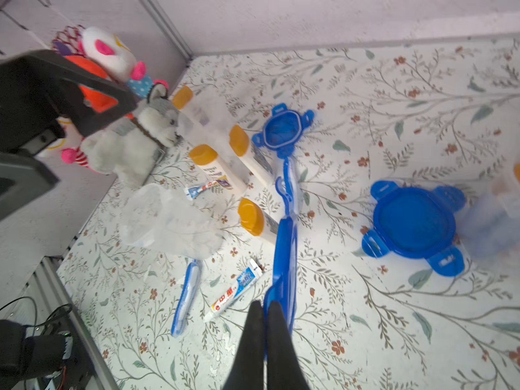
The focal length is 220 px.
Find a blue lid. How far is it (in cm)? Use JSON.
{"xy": [414, 221], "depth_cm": 27.8}
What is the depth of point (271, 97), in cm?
48.7
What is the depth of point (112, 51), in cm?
52.6
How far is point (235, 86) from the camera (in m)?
0.560
